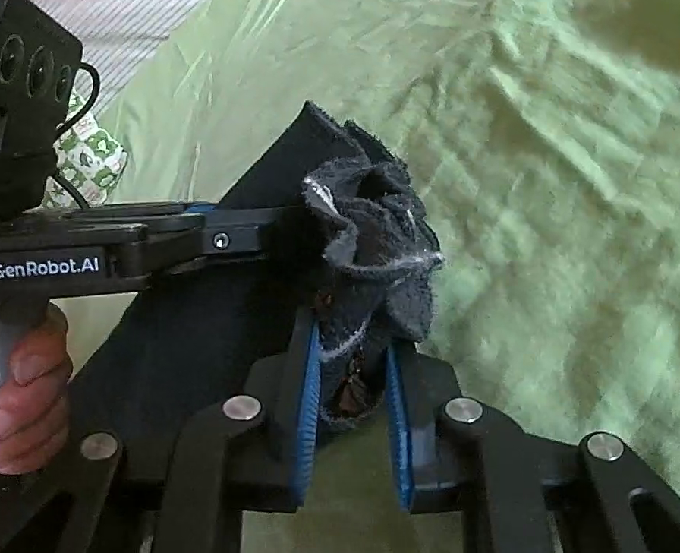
Find the wrinkled green bedsheet and give the pixel. Format: JSON -> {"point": [619, 78]}
distance camera the spot at pixel [442, 281]
In inches, please. Format: JSON -> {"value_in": 5.3}
Does the spot at pixel [484, 328] fall at a range of less than 1.9 inches from the camera? Format: JSON -> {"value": false}
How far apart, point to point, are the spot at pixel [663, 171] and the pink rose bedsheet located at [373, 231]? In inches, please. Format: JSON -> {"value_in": null}
